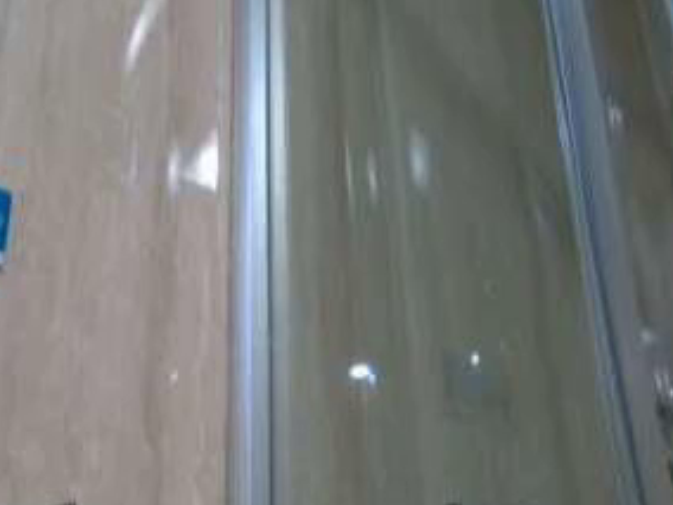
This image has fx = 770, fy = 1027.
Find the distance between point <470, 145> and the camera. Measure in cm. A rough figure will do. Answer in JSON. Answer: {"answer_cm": 62}
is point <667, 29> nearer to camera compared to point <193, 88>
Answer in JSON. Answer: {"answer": true}
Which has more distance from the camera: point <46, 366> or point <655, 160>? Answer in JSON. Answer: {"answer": "point <46, 366>"}
